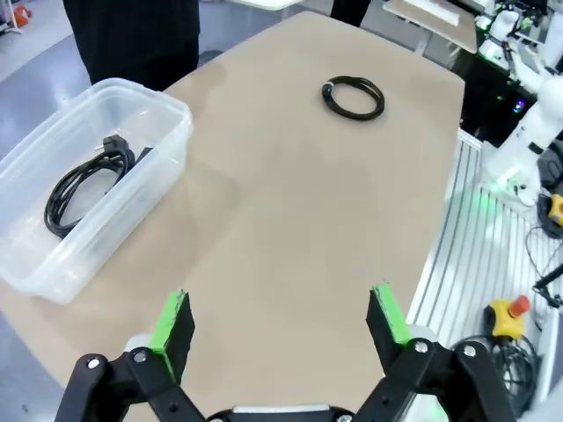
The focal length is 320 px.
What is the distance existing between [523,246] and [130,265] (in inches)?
36.79

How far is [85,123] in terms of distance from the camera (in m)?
0.444

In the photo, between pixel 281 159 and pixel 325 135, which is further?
pixel 325 135

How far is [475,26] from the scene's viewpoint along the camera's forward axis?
168.7 centimetres

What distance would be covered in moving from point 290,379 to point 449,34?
184.7cm

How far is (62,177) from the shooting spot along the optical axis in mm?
445

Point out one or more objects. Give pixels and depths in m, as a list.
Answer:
- bare tan tabletop [289,212]: 0.482 m

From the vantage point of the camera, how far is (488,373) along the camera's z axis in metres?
0.074

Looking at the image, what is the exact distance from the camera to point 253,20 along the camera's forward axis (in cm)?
264.6

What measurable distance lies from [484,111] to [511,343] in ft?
5.509

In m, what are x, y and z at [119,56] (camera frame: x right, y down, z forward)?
(-0.357, -0.356, 0.584)

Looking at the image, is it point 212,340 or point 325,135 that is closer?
point 212,340

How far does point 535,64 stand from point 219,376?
2448 mm

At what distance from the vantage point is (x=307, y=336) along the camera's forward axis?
1.258 feet

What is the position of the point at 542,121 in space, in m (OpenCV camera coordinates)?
(0.698, -0.253, 0.614)

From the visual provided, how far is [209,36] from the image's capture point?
2384mm

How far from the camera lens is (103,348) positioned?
0.334m

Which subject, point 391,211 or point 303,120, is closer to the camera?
point 391,211
